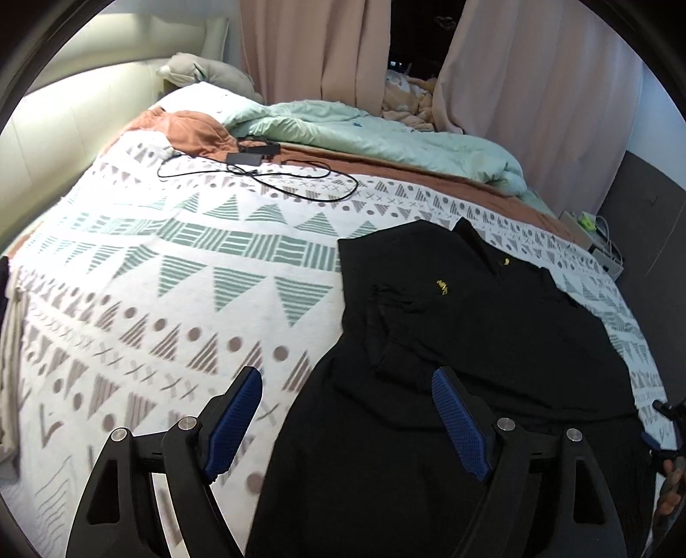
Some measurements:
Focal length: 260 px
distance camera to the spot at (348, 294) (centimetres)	27.9
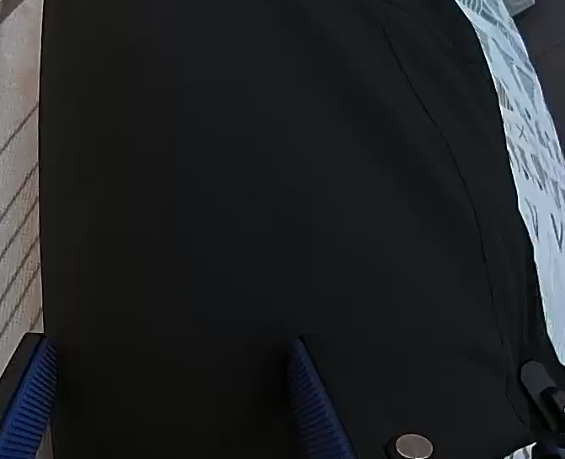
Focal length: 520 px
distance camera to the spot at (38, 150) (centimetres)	14.8
